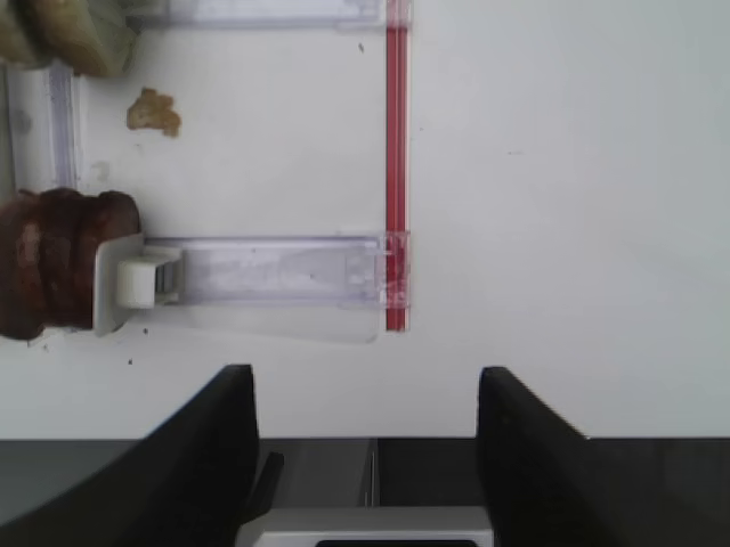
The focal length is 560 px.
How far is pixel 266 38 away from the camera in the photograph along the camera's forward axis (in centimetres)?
26.9

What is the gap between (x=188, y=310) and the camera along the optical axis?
0.29 meters

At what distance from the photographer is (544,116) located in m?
0.27

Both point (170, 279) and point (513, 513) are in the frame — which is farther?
point (170, 279)

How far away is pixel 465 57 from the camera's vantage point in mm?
269

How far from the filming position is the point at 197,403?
0.10 metres

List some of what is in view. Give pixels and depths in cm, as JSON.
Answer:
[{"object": "patties", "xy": [56, 280], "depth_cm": 22.7}]

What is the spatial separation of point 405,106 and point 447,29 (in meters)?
0.04

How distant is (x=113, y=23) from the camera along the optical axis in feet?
0.79

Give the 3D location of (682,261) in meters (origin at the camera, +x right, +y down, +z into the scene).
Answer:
(0.158, 0.003, 0.282)

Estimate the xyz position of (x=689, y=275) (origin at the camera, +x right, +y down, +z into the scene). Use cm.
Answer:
(16.2, 0.9, 28.3)

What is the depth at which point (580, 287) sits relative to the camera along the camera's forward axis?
28.4cm

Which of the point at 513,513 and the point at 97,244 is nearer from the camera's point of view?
the point at 513,513

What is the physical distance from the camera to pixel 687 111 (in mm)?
272

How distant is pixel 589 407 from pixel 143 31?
11.50 inches

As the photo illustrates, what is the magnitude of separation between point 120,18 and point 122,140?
56mm

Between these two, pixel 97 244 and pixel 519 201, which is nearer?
pixel 97 244

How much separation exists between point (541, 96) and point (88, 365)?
0.872ft
